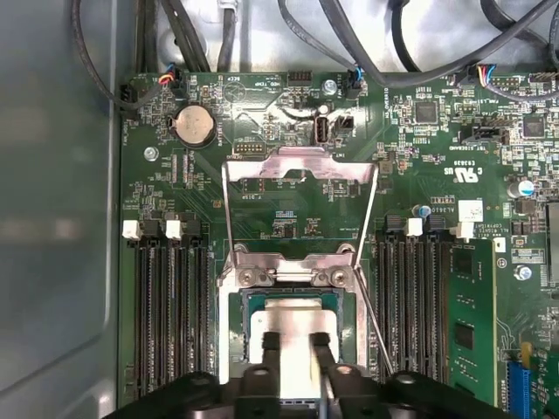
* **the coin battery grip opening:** 0.9 inches
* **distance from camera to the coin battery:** 7.0 inches
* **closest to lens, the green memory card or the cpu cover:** The cpu cover
